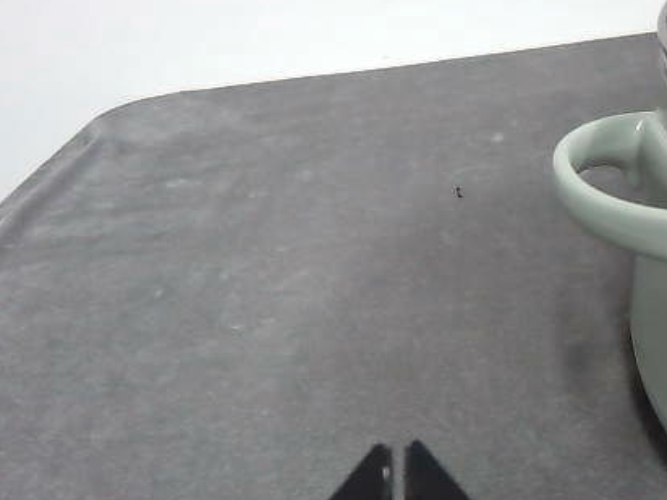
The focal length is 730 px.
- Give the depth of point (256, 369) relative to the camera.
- Point (256, 369) sits about 14.0in away.
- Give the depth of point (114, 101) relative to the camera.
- Point (114, 101) sits about 31.2in away.
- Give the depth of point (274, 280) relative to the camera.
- Point (274, 280) sits about 16.8in away.
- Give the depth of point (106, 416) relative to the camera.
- Point (106, 416) sits about 13.7in away.
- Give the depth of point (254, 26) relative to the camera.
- Point (254, 26) sits about 29.0in away.
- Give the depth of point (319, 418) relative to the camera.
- Point (319, 418) sits about 12.5in away.
